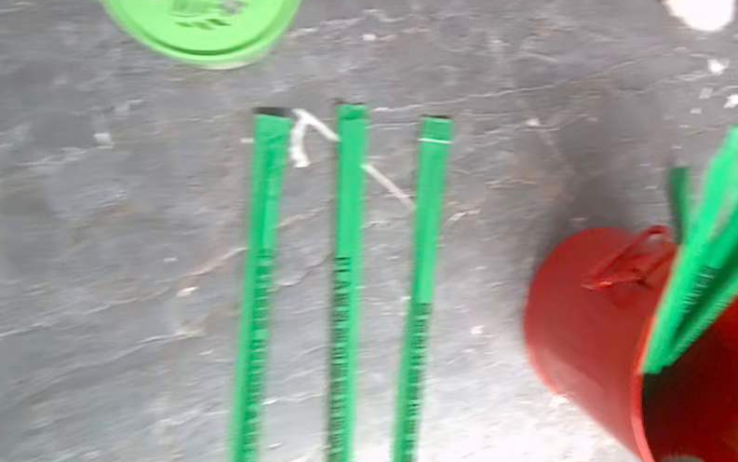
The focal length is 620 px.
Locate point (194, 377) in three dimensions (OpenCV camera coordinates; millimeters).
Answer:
(-68, 56, 310)

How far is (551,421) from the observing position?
1.102 feet

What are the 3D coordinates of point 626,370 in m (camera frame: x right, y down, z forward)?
(0.095, 0.049, 0.222)

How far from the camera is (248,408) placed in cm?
31.3

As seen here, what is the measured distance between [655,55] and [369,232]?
18.5cm

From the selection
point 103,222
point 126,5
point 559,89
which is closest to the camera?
point 126,5

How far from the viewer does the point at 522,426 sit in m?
0.334

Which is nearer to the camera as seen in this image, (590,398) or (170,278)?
(590,398)

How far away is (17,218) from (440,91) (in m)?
0.175

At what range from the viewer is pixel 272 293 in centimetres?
31.1

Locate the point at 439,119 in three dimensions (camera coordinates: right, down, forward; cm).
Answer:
(3.6, -5.2, 31.1)

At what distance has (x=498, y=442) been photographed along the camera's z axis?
0.333 meters

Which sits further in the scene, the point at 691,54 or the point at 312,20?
the point at 691,54

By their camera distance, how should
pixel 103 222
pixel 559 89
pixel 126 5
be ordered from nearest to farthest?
1. pixel 126 5
2. pixel 103 222
3. pixel 559 89

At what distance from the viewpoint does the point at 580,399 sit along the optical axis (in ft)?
0.917

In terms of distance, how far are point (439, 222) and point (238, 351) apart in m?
0.102

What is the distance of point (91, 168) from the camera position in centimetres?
29.6

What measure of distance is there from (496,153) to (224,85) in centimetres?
12.8

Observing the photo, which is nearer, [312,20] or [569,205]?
[312,20]

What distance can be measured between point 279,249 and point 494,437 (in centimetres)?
14.0

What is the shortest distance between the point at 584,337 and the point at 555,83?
0.131 m

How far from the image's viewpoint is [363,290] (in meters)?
0.316

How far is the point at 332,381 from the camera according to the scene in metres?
0.317
